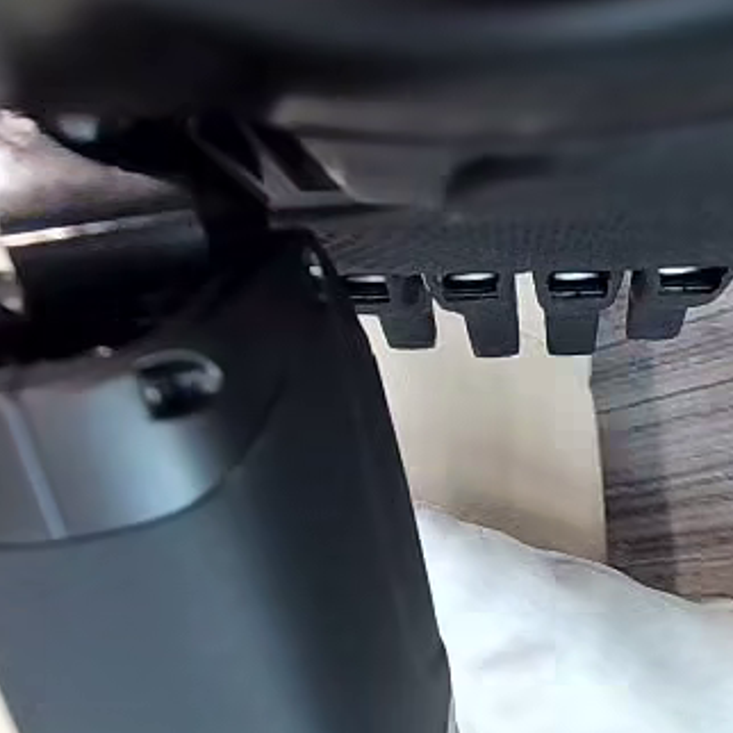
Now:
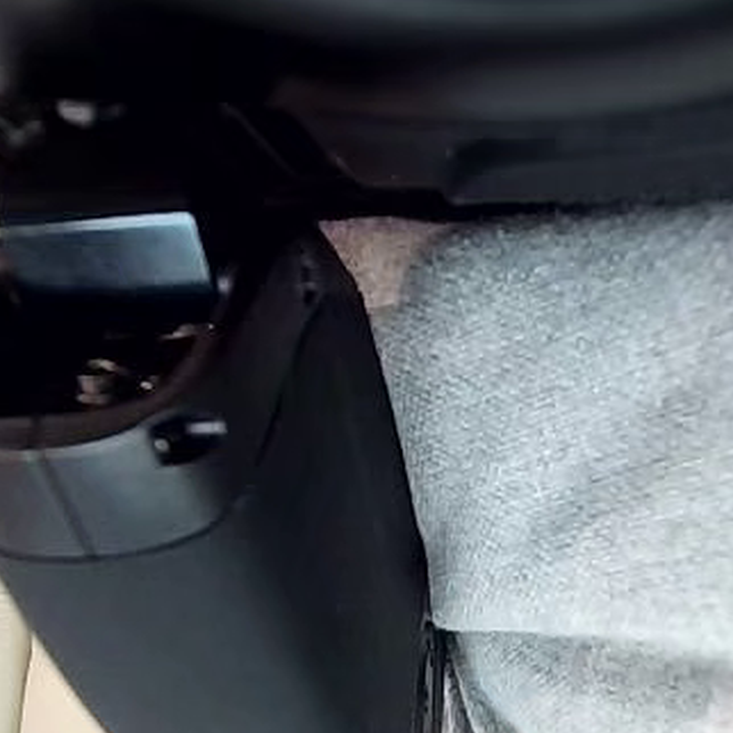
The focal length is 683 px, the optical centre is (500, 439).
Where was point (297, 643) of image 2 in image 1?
on the gripper
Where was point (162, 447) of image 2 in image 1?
on the gripper
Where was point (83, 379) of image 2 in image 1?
moved
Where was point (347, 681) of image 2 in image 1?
on the gripper
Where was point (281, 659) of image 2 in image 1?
on the gripper
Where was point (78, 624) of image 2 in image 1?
on the gripper
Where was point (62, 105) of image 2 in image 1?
on the gripper
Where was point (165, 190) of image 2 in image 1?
on the gripper
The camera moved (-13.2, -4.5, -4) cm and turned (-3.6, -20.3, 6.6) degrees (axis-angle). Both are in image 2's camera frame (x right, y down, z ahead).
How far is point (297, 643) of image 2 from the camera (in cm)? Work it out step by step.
Match in image 1: it moves with the camera, so can't triangulate
Depth ≈ 6.2 cm
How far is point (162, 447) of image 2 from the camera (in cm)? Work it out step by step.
Match in image 1: it moves with the camera, so can't triangulate
Depth ≈ 4.8 cm
